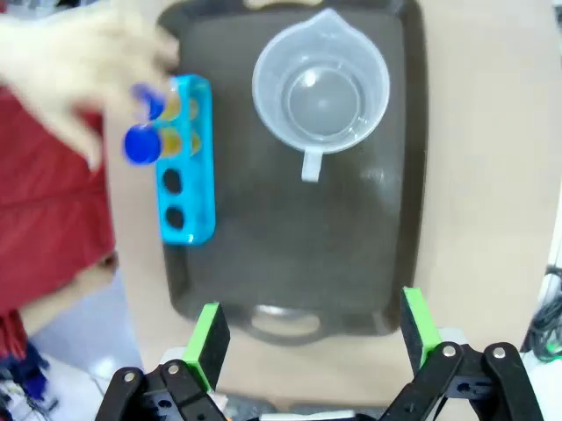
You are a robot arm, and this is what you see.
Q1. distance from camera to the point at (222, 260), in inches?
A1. Approximately 14.9 in

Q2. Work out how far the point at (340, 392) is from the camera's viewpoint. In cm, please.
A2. Approximately 41.3 cm

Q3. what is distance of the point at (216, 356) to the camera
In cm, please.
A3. Approximately 12.2 cm

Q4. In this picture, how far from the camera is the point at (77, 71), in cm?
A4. Approximately 16.5 cm

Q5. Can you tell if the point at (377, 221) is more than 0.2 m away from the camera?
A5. Yep

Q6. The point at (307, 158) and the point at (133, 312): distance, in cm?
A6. Approximately 36.3 cm

